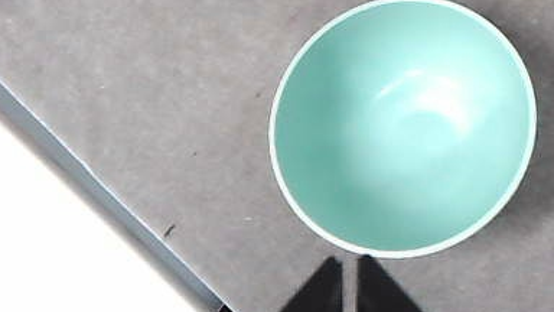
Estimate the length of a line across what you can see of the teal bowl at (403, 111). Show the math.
Real span ≈ 11.4 cm
Opposite edges: (270, 126), (535, 126)
Span in pixels = 535 - 270 = 265 px
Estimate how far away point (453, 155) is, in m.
0.316
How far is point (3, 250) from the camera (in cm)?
40.0
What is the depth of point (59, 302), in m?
0.378
